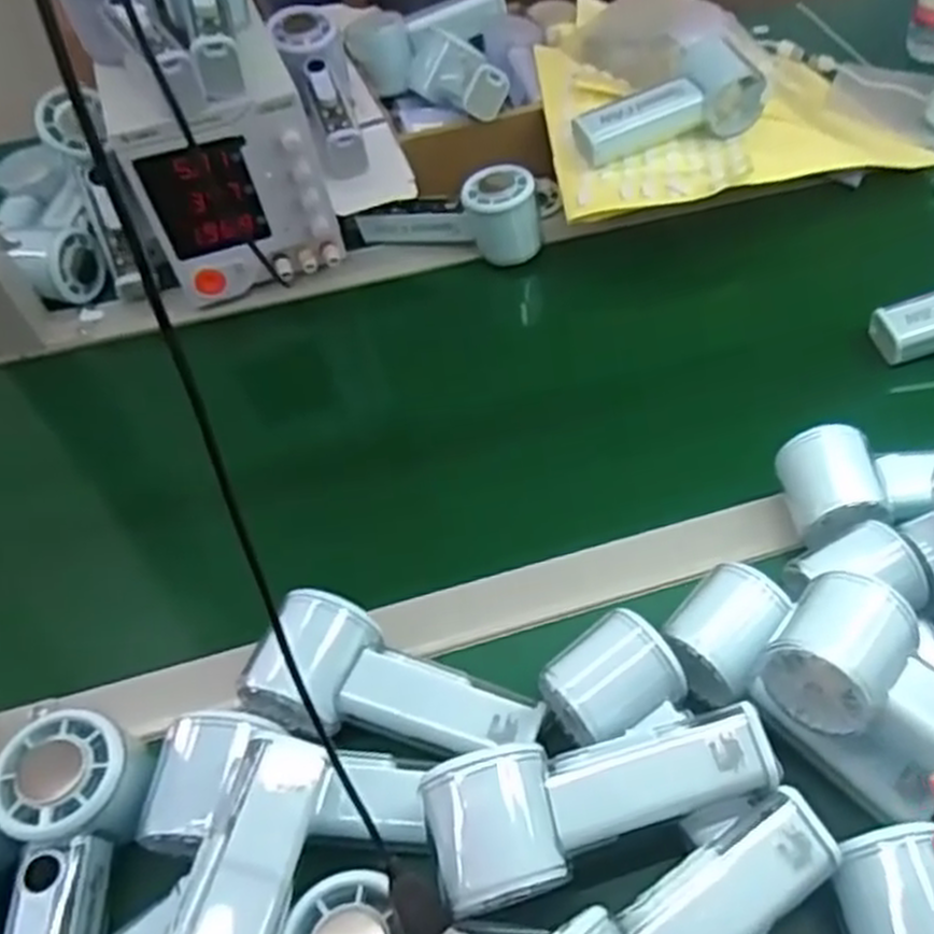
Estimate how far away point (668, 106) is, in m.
0.663
